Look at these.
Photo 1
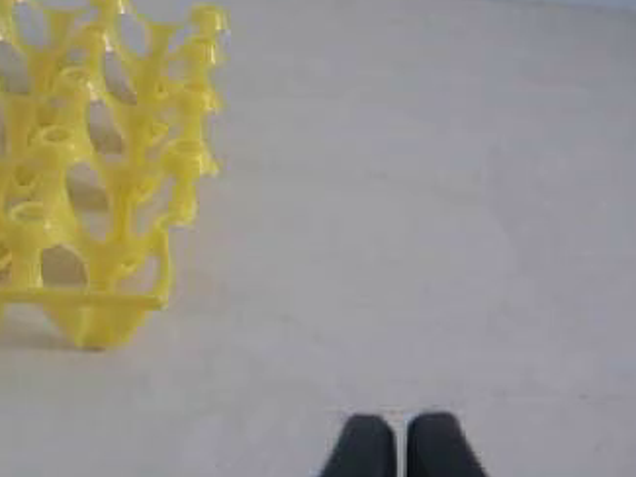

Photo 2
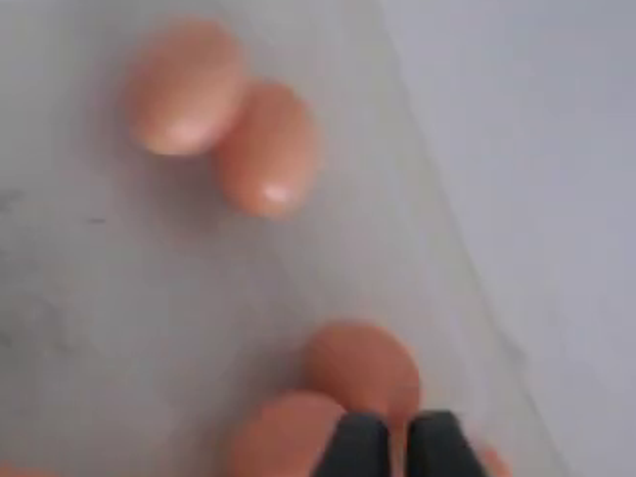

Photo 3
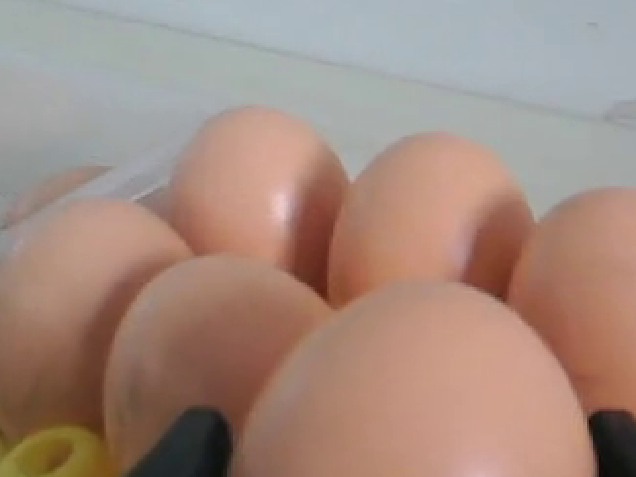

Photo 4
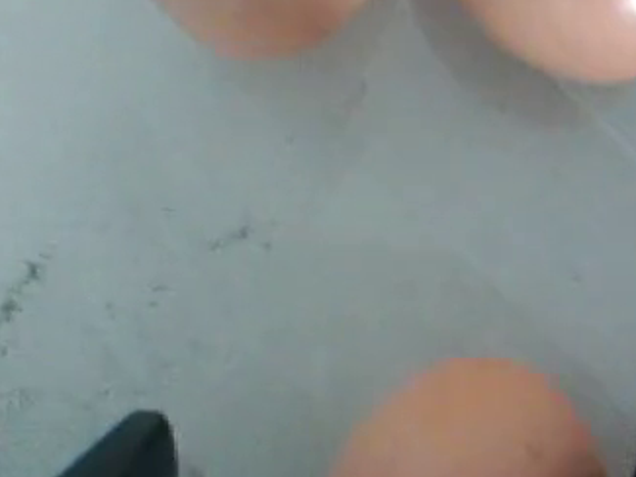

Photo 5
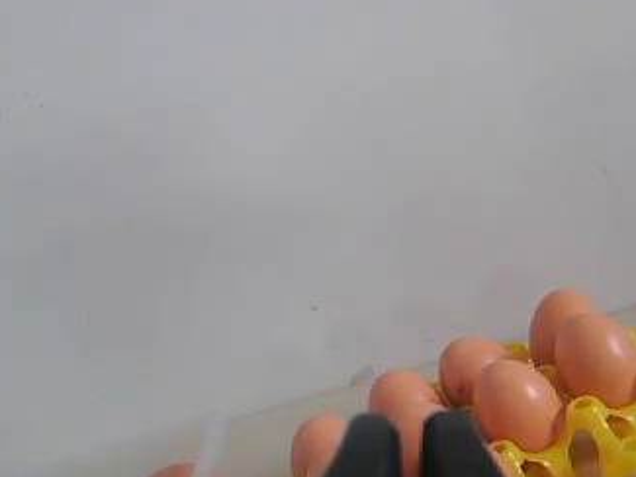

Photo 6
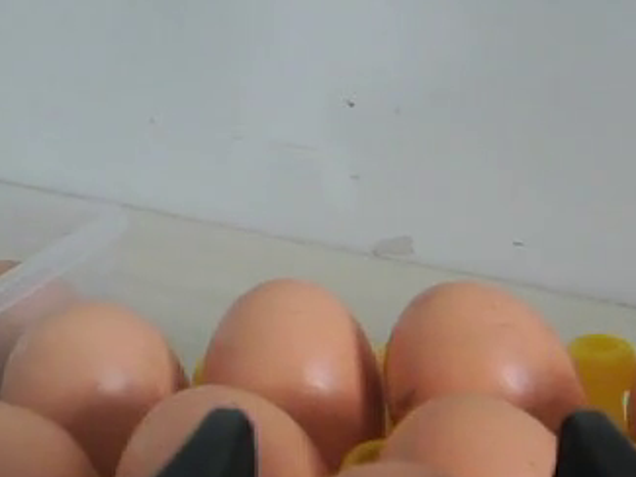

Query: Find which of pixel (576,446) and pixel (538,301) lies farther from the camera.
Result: Farther: pixel (538,301)
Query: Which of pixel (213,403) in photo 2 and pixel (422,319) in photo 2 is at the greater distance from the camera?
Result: Pixel (422,319) in photo 2, it's more distant.
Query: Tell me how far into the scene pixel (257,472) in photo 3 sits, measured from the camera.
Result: About 0.099 m from the camera.
